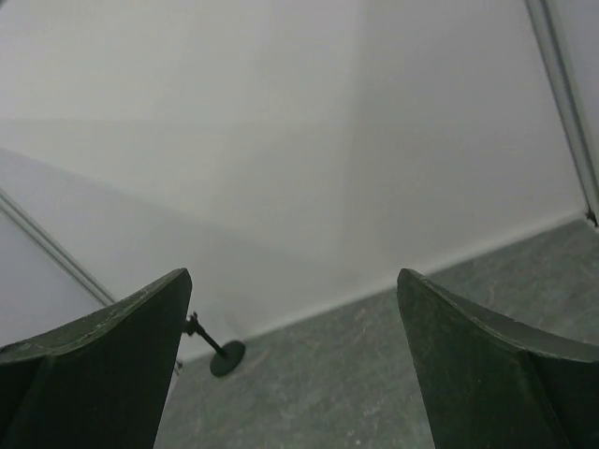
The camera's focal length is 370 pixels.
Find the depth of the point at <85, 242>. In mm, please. 984 mm
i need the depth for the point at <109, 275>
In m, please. 1.034 m
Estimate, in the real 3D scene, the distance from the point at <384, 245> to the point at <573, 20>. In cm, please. 51.7 cm
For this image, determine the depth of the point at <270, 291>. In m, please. 0.978 m
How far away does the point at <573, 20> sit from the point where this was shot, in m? 0.528 m
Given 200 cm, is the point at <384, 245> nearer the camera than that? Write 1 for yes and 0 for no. 1
